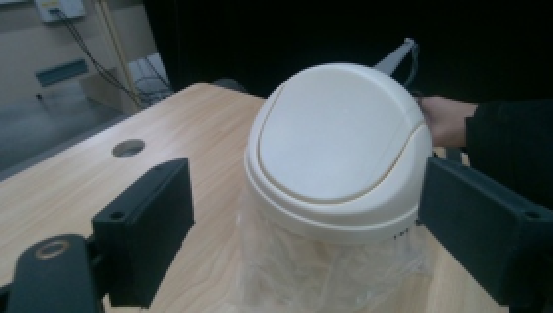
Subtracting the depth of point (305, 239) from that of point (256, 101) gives 392 millimetres.
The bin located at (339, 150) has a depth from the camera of 174 millimetres.
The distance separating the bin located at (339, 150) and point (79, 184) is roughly 381 millimetres.
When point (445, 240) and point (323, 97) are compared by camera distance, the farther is point (323, 97).
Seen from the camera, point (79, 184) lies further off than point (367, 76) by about 213 millimetres.
